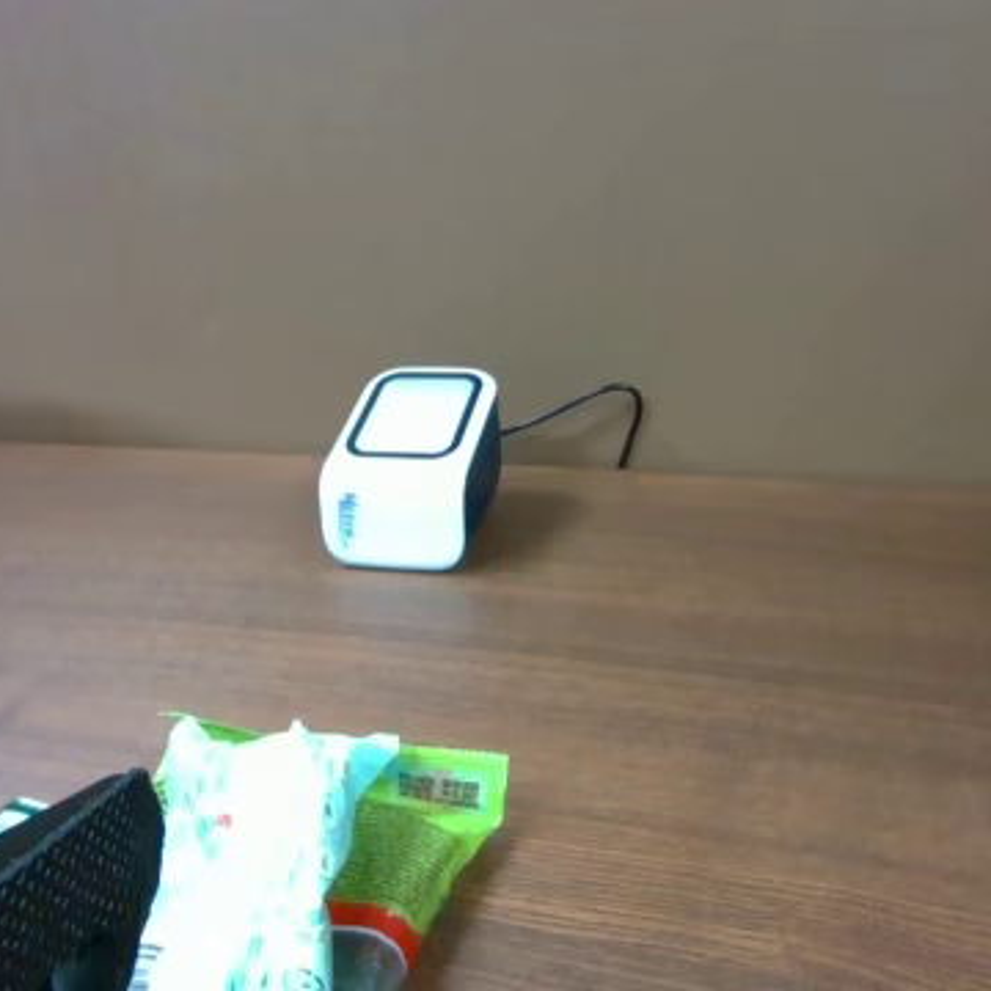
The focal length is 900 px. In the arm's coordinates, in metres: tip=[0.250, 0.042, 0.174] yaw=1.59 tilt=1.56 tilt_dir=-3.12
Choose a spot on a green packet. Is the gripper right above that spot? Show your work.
Green packet: at (428, 816)
Going straight down, the gripper lands: below the picture
Gap right in the picture: about -0.065 m
Gap up in the picture: about 0.167 m
Picture right, in the arm's axes = (cos(yaw), sin(yaw)) = (cos(1.59), sin(1.59)) = (-0.019, 1.000)
Picture up, in the arm's axes = (-sin(yaw), cos(yaw)) = (-1.000, -0.019)
Move = gap right * picture right + gap up * picture up = -0.065 * (-0.019, 1.000) + 0.167 * (-1.000, -0.019) = (-0.166, -0.068) m
Goal = tip + move = (0.250, 0.042) + (-0.166, -0.068) = (0.084, -0.026) m
Distance to move = sqrt((-0.166)^2 + (-0.068)^2) = 0.179 m
Lined up (within 0.02 m)? 0.179 >= 0.02, so no
